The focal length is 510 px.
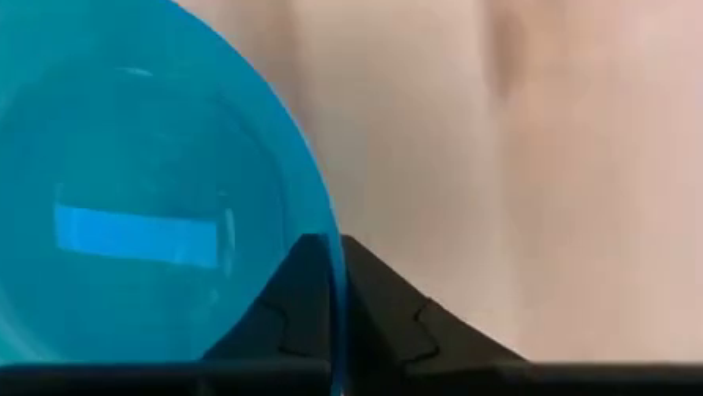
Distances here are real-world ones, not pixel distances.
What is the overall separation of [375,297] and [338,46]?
6.0 cm

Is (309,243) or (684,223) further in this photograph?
(684,223)

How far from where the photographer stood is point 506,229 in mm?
123

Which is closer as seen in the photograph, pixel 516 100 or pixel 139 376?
pixel 139 376

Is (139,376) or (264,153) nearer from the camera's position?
(139,376)

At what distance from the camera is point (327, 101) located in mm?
116

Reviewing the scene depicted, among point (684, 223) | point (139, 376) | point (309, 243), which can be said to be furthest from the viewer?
point (684, 223)

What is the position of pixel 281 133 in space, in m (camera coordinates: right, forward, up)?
(-0.016, 0.112, 0.014)

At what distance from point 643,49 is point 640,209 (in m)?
0.04

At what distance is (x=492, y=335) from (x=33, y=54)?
0.12 metres

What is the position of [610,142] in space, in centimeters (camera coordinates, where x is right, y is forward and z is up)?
(5.6, 11.9, 1.2)

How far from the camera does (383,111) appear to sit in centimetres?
11.7

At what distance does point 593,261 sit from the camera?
4.92 inches

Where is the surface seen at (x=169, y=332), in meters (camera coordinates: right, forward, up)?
(-0.045, 0.123, -0.033)

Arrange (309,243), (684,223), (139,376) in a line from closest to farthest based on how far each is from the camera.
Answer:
1. (139,376)
2. (309,243)
3. (684,223)

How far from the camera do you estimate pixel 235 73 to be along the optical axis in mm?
108

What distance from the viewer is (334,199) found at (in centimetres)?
12.1

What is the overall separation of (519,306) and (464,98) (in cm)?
5.1

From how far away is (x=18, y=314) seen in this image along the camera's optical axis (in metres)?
0.12

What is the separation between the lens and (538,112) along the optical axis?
11.7 cm

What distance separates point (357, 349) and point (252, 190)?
46 mm

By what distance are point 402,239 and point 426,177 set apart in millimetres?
16

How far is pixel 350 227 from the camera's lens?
12.3 centimetres
